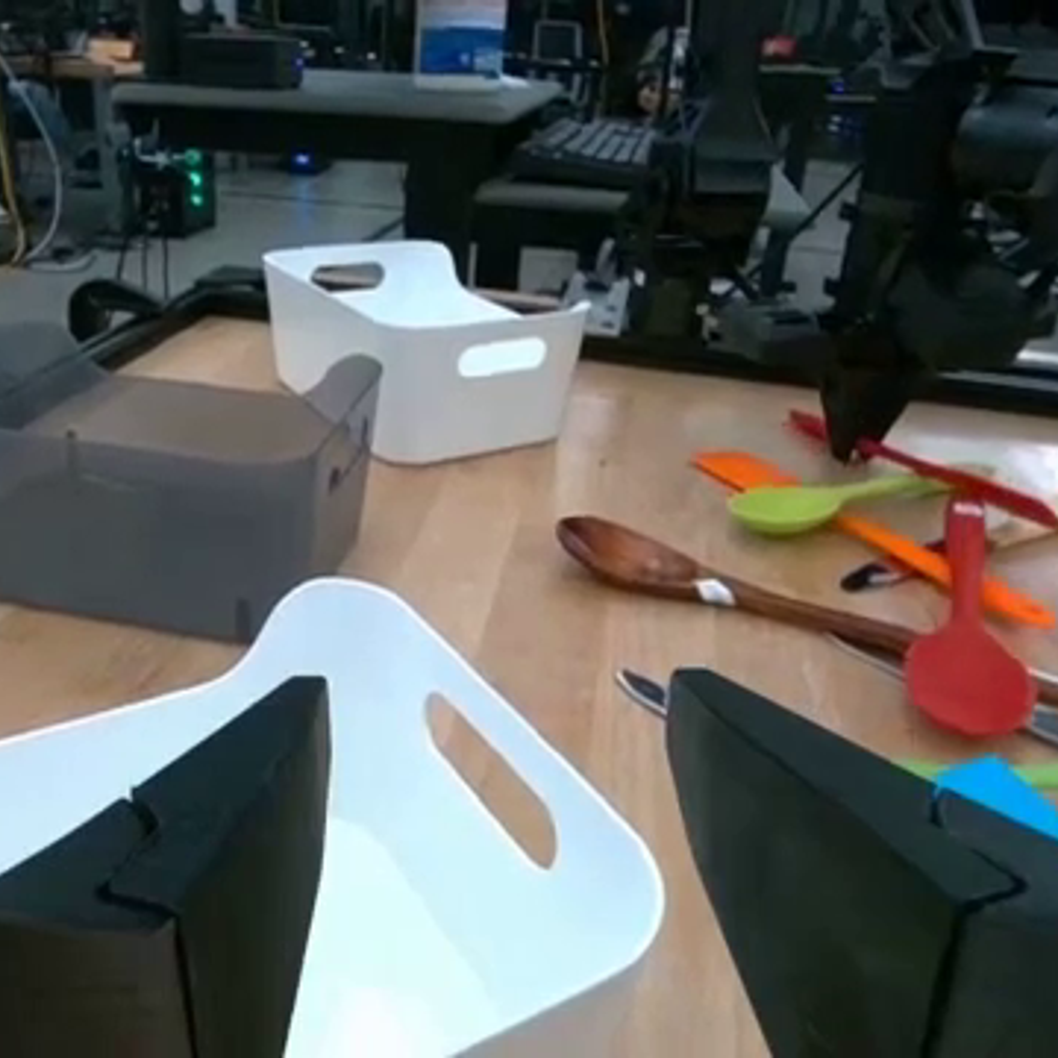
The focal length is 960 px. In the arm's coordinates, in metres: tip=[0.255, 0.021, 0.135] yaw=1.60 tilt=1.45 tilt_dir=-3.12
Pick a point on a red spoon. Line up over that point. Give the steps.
Red spoon: at (968, 680)
Spot straight below the gripper: below the picture
Offset right in the picture: about 0.204 m
Offset up in the picture: about 0.196 m
Picture right, in the arm's axes = (cos(yaw), sin(yaw)) = (cos(1.60), sin(1.60)) = (-0.029, 1.000)
Picture up, in the arm's axes = (-sin(yaw), cos(yaw)) = (-1.000, -0.029)
Move = offset right * picture right + offset up * picture up = 0.204 * (-0.029, 1.000) + 0.196 * (-1.000, -0.029) = (-0.202, 0.198) m
Target = tip + move = (0.255, 0.021) + (-0.202, 0.198) = (0.053, 0.219) m
Distance to move = sqrt((-0.202)^2 + 0.198^2) = 0.283 m
Lined up already (within 0.02 m)? 0.283 >= 0.02, so no
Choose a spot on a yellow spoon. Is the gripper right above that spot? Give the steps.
Yellow spoon: at (792, 509)
Spot straight below the gripper: below the picture
Offset right in the picture: about 0.190 m
Offset up in the picture: about 0.339 m
Picture right, in the arm's axes = (cos(yaw), sin(yaw)) = (cos(1.60), sin(1.60)) = (-0.029, 1.000)
Picture up, in the arm's axes = (-sin(yaw), cos(yaw)) = (-1.000, -0.029)
Move = offset right * picture right + offset up * picture up = 0.190 * (-0.029, 1.000) + 0.339 * (-1.000, -0.029) = (-0.345, 0.180) m
Target = tip + move = (0.255, 0.021) + (-0.345, 0.180) = (-0.090, 0.201) m
Distance to move = sqrt((-0.345)^2 + 0.180^2) = 0.389 m
Lined up (within 0.02 m)? 0.389 >= 0.02, so no
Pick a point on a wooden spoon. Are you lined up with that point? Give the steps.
Wooden spoon: at (621, 556)
Spot straight below the gripper: below the picture
Offset right in the picture: about 0.094 m
Offset up in the picture: about 0.289 m
Picture right, in the arm's axes = (cos(yaw), sin(yaw)) = (cos(1.60), sin(1.60)) = (-0.029, 1.000)
Picture up, in the arm's axes = (-sin(yaw), cos(yaw)) = (-1.000, -0.029)
Move = offset right * picture right + offset up * picture up = 0.094 * (-0.029, 1.000) + 0.289 * (-1.000, -0.029) = (-0.292, 0.086) m
Target = tip + move = (0.255, 0.021) + (-0.292, 0.086) = (-0.037, 0.107) m
Distance to move = sqrt((-0.292)^2 + 0.086^2) = 0.304 m
Lined up (within 0.02 m)? 0.304 >= 0.02, so no
